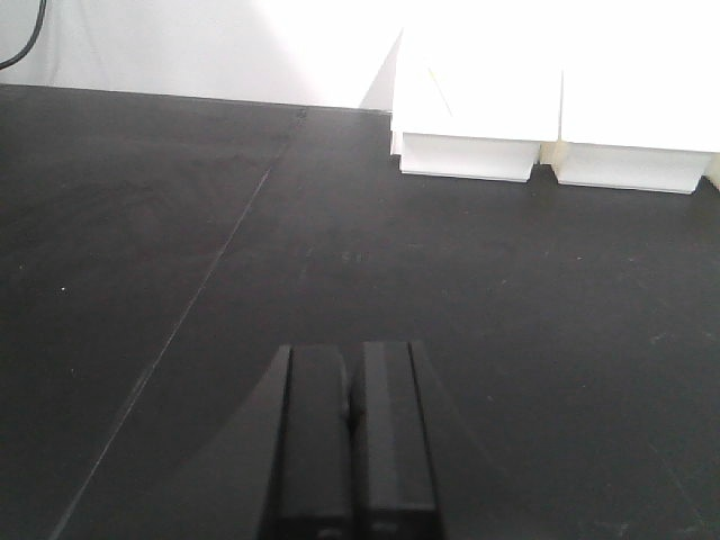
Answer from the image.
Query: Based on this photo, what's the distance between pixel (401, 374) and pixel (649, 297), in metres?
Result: I get 0.367 metres.
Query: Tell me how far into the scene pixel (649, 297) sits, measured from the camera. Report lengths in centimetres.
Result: Approximately 40.1 centimetres.
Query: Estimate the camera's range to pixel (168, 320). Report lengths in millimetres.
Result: 363 millimetres, roughly.
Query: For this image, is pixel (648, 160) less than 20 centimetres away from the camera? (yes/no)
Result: No
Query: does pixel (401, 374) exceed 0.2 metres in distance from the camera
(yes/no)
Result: No
